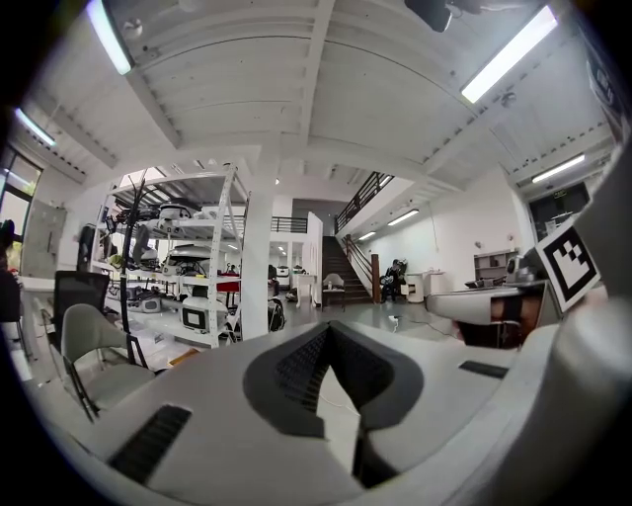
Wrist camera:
From the lens, the spot at pixel <421, 218> is about 3.44 m away.
The spot at pixel <229, 142> lies at roughly 1.41 m from the camera.
The camera is separated from the spot at pixel <311, 168> by 6.16 m.
Between the spot at pixel <248, 121> and the spot at pixel <311, 168>, the distance is 5.31 m.
Relative to the camera, the spot at pixel <390, 299> sits at a depth of 3.65 m.
The Euclidean distance from the spot at pixel <229, 142> to the spot at pixel <390, 299> measures 4.52 m.
